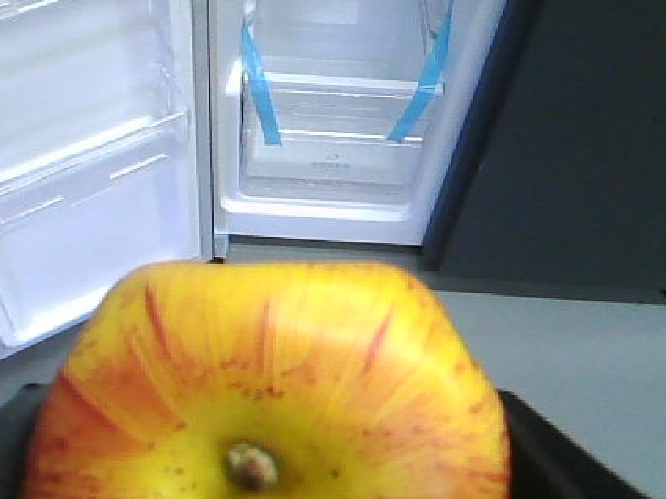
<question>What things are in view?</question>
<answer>A fruit, a fridge, blue tape, a dark panel and the floor.</answer>
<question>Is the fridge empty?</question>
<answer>Yes, it looks empty.</answer>
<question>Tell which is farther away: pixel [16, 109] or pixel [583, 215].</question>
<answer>Pixel [583, 215]</answer>
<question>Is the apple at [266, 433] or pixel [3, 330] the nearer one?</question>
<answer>The apple at [266, 433]</answer>
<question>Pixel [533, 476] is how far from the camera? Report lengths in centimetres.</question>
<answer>About 9.6 cm</answer>
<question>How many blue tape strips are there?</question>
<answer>There are two blue strips.</answer>
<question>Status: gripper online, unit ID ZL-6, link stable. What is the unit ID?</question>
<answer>The unit ID is ZL-6.</answer>
